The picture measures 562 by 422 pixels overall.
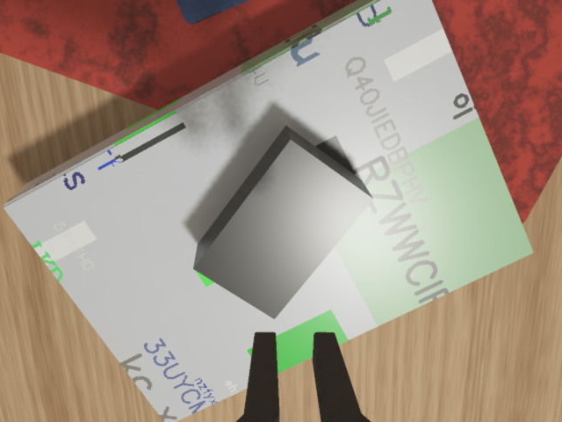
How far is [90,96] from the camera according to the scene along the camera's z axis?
0.237m

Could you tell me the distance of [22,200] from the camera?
0.221m

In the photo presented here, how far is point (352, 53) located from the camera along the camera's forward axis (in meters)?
0.210

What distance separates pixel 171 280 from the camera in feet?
0.776

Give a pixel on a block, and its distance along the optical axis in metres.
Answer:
(281,223), 0.207 metres

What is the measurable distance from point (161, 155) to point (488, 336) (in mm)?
180

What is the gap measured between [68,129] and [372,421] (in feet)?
0.667

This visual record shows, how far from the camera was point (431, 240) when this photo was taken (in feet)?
0.778

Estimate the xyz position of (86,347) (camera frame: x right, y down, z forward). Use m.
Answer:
(-0.091, 0.064, 0.277)

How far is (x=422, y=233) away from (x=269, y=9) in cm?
10.6

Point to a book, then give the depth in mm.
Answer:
(205, 149), 218 mm

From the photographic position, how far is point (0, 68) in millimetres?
231

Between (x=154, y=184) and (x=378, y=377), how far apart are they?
15.0 centimetres

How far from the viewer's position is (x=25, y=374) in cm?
28.0

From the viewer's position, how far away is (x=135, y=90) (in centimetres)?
23.7

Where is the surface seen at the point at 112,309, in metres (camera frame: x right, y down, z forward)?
(-0.068, 0.040, 0.239)
